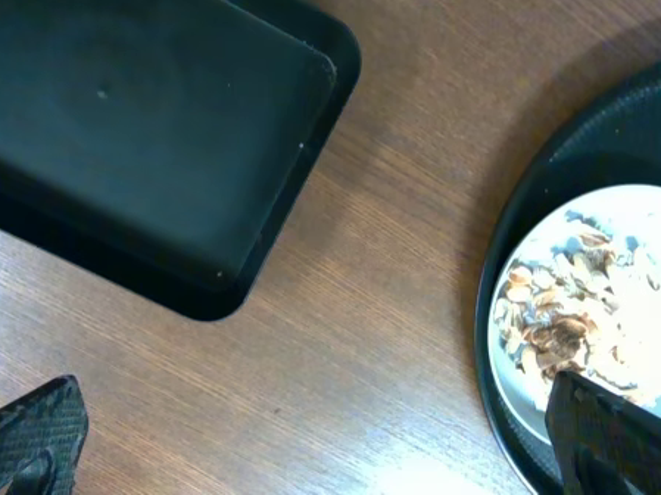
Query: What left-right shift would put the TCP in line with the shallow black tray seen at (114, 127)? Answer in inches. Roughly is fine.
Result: left by 5 in
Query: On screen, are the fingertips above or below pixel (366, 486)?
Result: above
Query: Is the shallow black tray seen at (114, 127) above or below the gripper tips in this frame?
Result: above
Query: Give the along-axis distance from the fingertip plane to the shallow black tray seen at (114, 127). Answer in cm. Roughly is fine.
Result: roughly 23 cm
